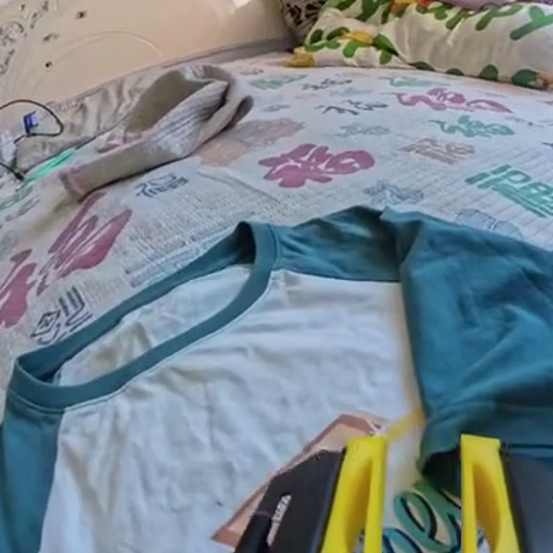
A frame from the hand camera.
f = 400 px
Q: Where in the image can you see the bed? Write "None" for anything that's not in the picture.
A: x=529, y=161
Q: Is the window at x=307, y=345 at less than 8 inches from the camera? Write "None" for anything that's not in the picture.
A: None
